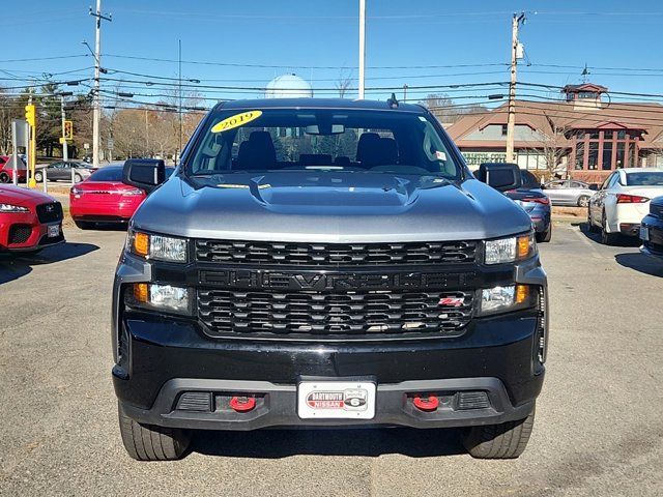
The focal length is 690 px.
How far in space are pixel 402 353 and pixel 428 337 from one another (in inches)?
5.7

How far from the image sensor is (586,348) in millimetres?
5840

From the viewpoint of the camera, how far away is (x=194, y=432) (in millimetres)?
3752

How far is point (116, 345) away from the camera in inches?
120

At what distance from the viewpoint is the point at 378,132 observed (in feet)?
14.9

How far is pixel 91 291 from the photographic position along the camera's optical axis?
794 cm

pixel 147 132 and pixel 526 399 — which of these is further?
pixel 147 132

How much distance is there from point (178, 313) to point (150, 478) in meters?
0.94

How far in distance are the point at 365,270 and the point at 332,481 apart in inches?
44.6

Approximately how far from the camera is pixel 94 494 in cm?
315

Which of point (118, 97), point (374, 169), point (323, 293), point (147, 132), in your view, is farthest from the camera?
point (147, 132)

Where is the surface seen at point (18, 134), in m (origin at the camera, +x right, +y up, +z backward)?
(-8.07, 2.95, -17.86)

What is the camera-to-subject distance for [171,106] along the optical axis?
1946 inches

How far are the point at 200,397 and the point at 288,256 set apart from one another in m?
0.70

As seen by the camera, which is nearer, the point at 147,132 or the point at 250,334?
the point at 250,334

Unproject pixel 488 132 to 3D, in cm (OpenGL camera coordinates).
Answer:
(1317, 978, -5822)

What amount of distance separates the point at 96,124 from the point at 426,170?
135ft

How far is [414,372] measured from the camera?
2.86m

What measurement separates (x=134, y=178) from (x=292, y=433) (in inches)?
74.5

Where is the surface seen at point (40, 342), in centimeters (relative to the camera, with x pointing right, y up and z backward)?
(-240, -77, -572)

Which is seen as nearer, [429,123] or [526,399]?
[526,399]

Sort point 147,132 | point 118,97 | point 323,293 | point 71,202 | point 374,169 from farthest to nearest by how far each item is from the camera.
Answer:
point 147,132 → point 118,97 → point 71,202 → point 374,169 → point 323,293

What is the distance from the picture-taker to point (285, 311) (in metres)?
2.87
